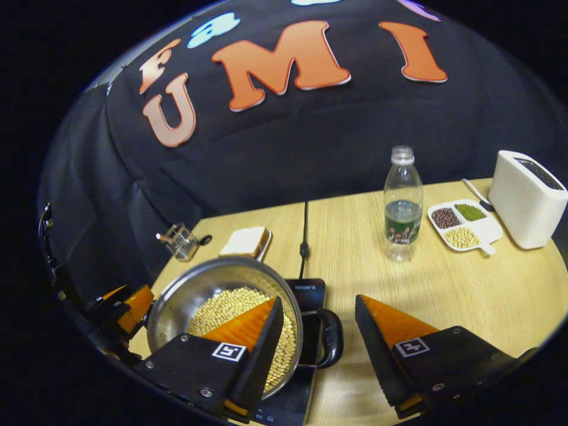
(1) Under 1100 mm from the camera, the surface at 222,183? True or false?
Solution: true
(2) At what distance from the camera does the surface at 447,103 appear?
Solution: 277 mm
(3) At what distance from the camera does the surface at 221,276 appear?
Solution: 307 mm
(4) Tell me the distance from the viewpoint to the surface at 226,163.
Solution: 534 mm
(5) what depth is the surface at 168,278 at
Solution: 516 mm
